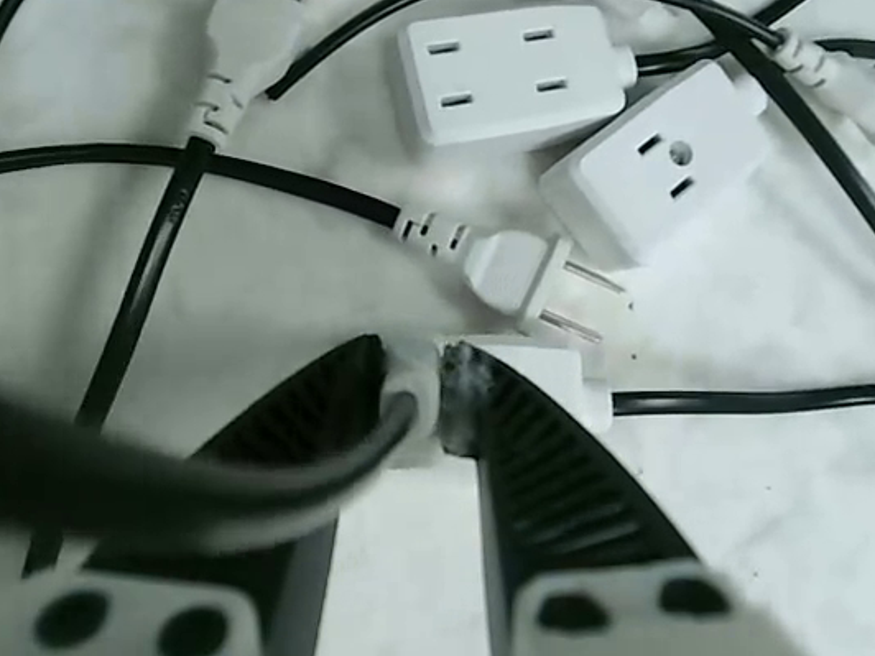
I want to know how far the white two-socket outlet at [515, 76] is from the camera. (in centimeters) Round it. It's 17 cm away.
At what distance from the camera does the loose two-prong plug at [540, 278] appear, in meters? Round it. 0.18 m, roughly.
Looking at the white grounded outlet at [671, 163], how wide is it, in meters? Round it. About 0.03 m across.
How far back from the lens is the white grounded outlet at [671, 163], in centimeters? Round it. It's 18 cm away.
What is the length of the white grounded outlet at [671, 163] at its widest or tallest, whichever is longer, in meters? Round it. About 0.05 m.
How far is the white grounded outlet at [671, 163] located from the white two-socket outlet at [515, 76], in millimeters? Around 43 mm, point to point.
